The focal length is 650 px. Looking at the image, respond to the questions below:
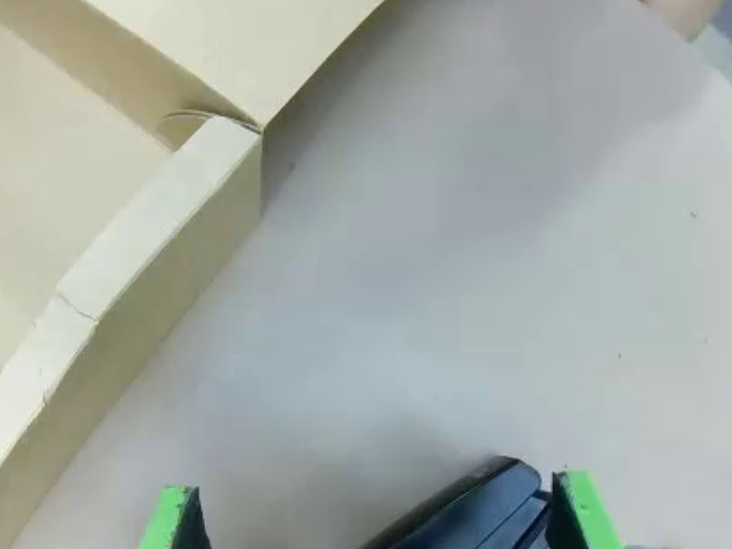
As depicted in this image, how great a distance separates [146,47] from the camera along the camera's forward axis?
0.640ft

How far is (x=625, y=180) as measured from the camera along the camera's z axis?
30.4cm

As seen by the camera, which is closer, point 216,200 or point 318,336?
point 216,200

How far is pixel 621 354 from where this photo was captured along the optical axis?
0.934 ft

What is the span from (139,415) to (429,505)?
0.412 ft

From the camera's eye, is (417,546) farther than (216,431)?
No

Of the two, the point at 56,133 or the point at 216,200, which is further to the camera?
the point at 56,133

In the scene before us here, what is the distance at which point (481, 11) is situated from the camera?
313mm

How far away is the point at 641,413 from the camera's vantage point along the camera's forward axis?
281mm

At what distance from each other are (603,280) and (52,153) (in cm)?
26.0

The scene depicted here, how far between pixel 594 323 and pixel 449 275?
0.239 ft

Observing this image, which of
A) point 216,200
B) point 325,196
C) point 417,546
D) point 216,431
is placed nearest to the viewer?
point 216,200

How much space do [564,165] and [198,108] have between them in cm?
17.6

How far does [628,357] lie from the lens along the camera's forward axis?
0.285 meters

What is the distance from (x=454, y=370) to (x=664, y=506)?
12.6cm

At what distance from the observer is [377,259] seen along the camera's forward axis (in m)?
0.277

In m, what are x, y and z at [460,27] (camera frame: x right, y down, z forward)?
(0.048, -0.124, 0.308)

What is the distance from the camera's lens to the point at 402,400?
26.6 cm

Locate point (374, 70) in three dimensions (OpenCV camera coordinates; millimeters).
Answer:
(4, -96, 296)

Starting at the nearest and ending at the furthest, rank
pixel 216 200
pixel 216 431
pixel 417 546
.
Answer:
pixel 216 200, pixel 417 546, pixel 216 431

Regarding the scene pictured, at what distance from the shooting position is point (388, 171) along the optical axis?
28.6cm

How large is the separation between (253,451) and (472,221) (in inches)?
5.41

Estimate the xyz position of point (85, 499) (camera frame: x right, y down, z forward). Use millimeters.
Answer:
(-116, 92, 238)
